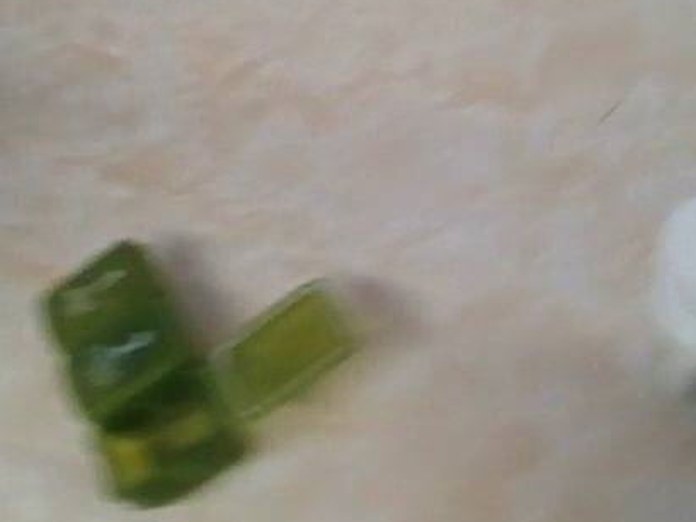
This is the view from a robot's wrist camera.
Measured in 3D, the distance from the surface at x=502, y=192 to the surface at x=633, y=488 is 10.7 cm.
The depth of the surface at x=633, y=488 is 21.6 cm.
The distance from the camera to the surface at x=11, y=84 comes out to 41.4 cm.
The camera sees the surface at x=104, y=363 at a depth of 26.3 cm.
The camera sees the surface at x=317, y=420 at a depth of 25.7 cm.
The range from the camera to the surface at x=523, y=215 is 27.3 cm.
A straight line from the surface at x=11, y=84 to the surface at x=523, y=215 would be 27.6 cm long.
